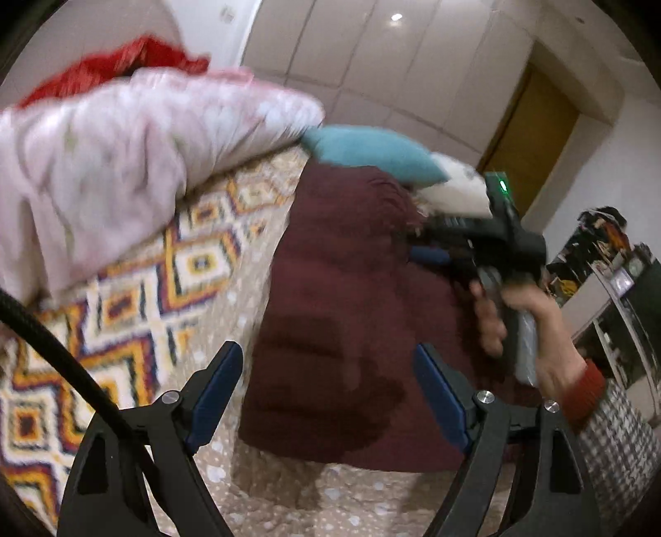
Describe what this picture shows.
A wrist-camera view of a bed with a folded maroon padded item, pillows and a bunched-up pink duvet on it, while a person's hand holds a black handheld device on the right.
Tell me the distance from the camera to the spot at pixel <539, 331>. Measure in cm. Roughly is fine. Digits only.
18
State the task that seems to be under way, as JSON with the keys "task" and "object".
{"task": "handling or folding a padded fabric item on a bed", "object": "maroon padded fabric item"}
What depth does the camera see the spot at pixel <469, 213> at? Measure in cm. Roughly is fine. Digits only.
79
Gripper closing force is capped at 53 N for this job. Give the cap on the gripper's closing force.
53 N
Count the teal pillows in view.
There is one teal pillow.
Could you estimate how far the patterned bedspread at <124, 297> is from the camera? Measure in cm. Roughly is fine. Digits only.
26
